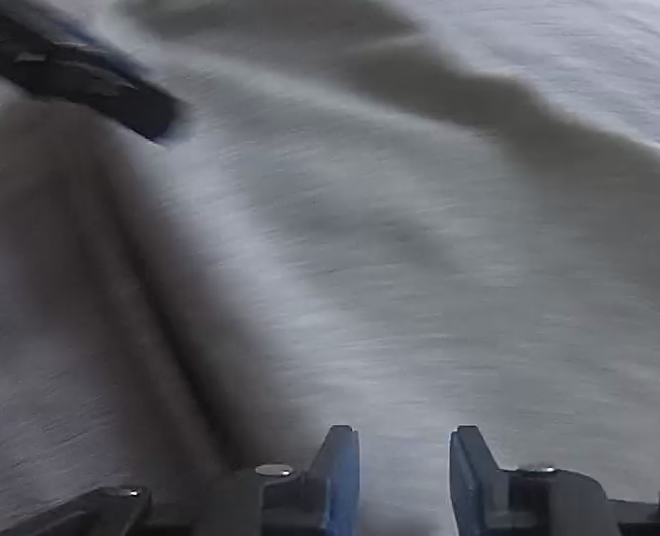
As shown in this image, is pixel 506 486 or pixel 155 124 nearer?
pixel 506 486

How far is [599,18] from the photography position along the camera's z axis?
41.3 centimetres

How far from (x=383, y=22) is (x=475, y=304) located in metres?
0.172

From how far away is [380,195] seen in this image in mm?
252

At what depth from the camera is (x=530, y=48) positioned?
0.371 m

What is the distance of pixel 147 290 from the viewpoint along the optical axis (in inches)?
8.70

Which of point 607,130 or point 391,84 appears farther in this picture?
point 391,84

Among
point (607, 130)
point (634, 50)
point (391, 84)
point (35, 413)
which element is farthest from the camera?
point (634, 50)

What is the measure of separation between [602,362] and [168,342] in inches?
5.28

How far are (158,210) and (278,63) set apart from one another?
0.121m

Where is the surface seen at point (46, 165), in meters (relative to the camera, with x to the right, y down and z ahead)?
(-0.121, -0.043, 0.276)

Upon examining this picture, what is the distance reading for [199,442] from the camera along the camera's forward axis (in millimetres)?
187

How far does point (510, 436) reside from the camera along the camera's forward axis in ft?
0.597

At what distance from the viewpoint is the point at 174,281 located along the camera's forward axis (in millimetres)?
213

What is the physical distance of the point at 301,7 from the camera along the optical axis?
1.100 ft

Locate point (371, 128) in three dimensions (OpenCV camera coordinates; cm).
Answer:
(1.6, -5.7, 27.9)

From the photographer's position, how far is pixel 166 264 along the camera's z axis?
0.713 feet

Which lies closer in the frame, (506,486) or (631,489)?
(506,486)

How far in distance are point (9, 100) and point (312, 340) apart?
0.222m

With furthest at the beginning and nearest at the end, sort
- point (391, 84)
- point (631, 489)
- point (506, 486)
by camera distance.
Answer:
point (391, 84), point (631, 489), point (506, 486)

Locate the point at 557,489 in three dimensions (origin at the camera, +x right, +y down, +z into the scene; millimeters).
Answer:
(30, 30, 86)

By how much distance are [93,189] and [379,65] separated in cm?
13.9

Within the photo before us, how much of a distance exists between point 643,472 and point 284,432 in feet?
0.327
